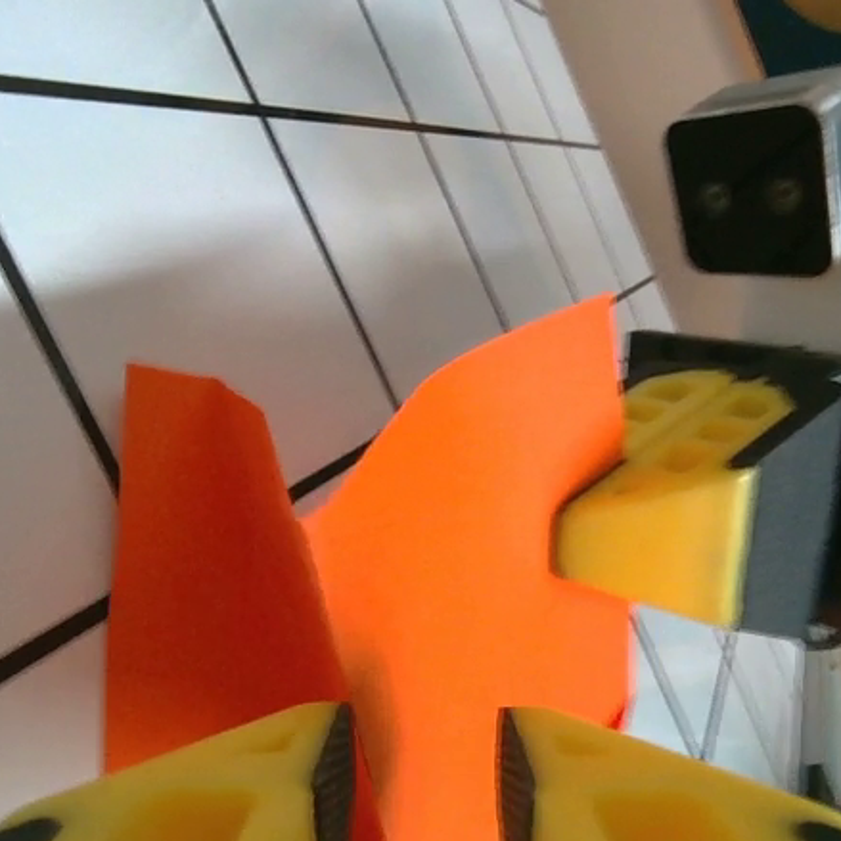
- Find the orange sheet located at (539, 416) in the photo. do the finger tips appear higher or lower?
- In the photo, the finger tips appear lower than the orange sheet located at (539, 416).
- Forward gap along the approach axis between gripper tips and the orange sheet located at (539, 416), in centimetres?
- Close to 5.7 cm.
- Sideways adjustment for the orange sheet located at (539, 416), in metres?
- From here, 0.021 m to the right.
